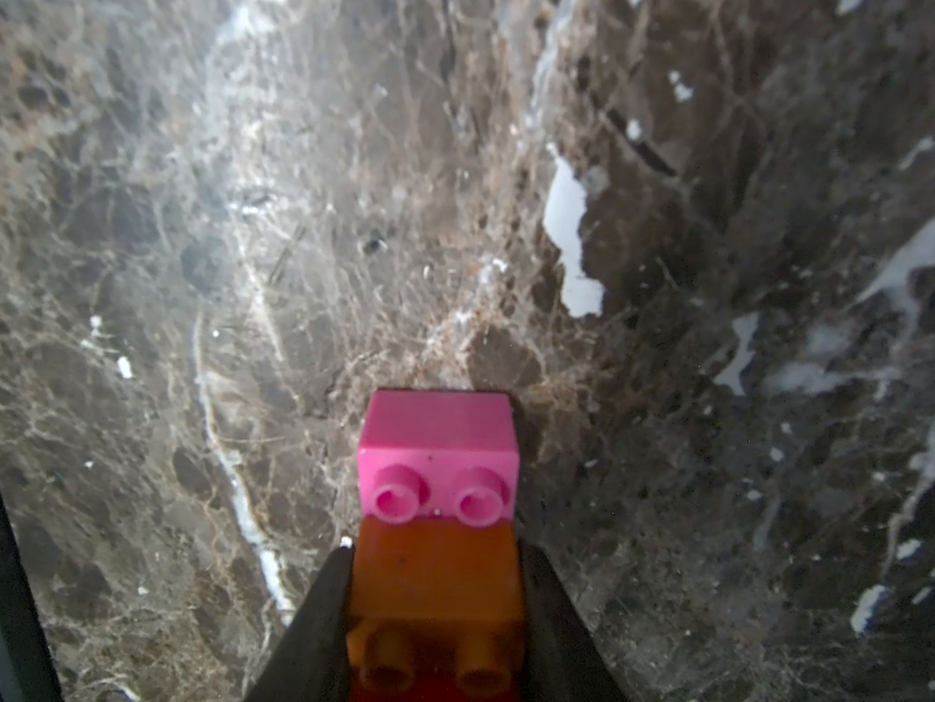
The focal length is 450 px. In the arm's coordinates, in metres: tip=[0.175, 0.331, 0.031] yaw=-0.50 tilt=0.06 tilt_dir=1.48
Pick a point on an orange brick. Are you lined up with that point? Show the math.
Orange brick: pixel (432, 566)
Spot straight below the gripper: (431, 570)
Error right in the picture ≈ 0.000 m
Error up in the picture ≈ 0.013 m
Picture right, in the arm's axes = (cos(yaw), sin(yaw)) = (cos(-0.50), sin(-0.50)) = (0.878, -0.479)
Picture up, in the arm's axes = (-sin(yaw), cos(yaw)) = (0.479, 0.878)
Move = error right * picture right + error up * picture up = 0.000 * (0.878, -0.479) + 0.013 * (0.479, 0.878) = (0.006, 0.011) m
Goal = tip + move = (0.175, 0.331) + (0.006, 0.011) = (0.181, 0.342) m
Length of the move = sqrt(0.006^2 + 0.011^2) = 0.013 m
Lined up (within 0.02 m)? 0.013 < 0.02, so yes
